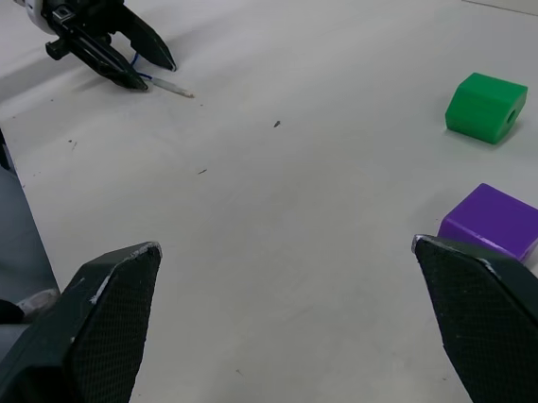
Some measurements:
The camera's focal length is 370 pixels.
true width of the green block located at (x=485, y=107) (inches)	1.4
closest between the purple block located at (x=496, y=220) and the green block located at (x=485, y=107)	purple block
